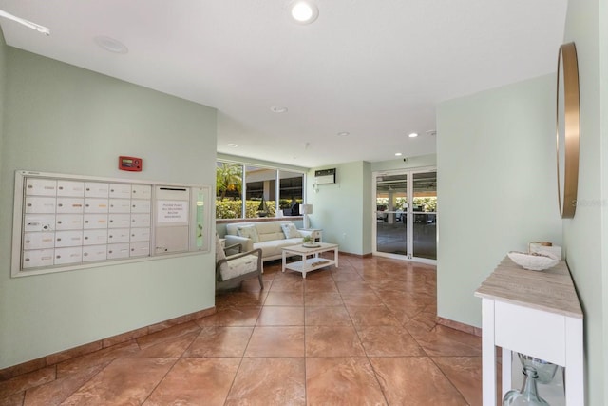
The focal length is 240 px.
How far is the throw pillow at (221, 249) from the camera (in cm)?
326.8
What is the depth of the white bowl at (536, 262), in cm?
135.2
